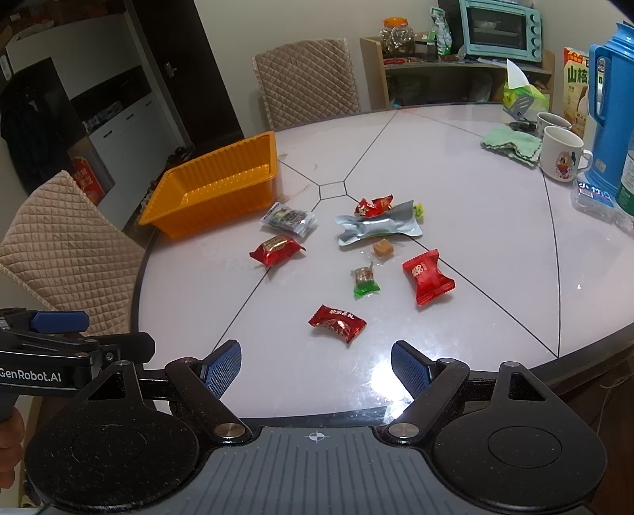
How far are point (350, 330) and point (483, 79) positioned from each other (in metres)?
1.457

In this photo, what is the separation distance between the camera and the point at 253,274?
1.354 ft

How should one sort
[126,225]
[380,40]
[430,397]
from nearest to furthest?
1. [430,397]
2. [380,40]
3. [126,225]

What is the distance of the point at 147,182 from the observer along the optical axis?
7.808 feet

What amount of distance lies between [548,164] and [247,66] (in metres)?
1.460

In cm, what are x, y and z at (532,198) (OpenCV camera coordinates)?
(36.1, -12.7, 38.8)

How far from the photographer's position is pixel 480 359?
262mm

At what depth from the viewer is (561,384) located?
0.215m

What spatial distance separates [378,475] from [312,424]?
24.5cm

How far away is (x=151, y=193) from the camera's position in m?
2.304

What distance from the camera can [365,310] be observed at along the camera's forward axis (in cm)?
33.5

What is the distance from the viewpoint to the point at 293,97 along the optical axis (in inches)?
46.93

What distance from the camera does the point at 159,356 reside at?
353mm

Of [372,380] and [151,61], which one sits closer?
[372,380]

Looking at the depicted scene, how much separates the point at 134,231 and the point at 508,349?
251.2cm

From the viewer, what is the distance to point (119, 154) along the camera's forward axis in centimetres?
197.3

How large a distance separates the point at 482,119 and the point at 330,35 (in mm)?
1019

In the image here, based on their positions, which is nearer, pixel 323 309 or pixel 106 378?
pixel 106 378

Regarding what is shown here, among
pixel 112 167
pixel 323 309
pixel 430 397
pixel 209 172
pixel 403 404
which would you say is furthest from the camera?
pixel 112 167

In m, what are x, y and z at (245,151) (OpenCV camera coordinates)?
(-0.157, -0.268, 0.599)

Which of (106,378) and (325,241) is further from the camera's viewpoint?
(325,241)

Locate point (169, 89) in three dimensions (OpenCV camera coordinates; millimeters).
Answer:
(-1655, -2056, 2533)

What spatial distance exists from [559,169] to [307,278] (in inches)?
19.27
